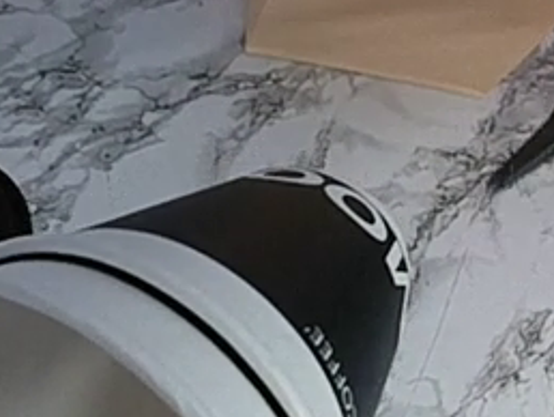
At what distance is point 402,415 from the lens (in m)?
0.477

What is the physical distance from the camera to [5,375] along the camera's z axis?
0.128 metres

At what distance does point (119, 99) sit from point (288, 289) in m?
0.419

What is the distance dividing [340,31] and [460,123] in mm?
137

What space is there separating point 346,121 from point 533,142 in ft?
0.950

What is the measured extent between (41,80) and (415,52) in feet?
0.919

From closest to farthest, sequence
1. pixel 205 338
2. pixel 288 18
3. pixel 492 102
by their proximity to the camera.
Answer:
pixel 205 338
pixel 288 18
pixel 492 102

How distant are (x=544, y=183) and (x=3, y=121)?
17.06 inches

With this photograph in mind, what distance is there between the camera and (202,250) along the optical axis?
10.9 cm

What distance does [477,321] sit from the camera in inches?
20.50

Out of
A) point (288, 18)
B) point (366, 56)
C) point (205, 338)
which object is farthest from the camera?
point (366, 56)

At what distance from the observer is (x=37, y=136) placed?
477mm

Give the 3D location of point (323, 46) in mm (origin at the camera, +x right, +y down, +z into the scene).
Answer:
(35, -123, 540)

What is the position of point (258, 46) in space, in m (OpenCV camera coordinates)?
(-0.014, -0.123, 0.542)

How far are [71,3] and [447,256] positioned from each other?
0.344m

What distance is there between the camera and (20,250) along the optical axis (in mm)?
102

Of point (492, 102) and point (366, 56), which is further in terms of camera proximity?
point (492, 102)

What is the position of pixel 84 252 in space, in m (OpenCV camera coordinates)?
(-0.027, 0.006, 0.100)

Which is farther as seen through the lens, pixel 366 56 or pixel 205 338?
pixel 366 56

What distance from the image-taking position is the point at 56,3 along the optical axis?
52.0cm

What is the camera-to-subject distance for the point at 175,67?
1.732 ft

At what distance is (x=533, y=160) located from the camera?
0.894 ft

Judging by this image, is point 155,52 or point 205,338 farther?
point 155,52
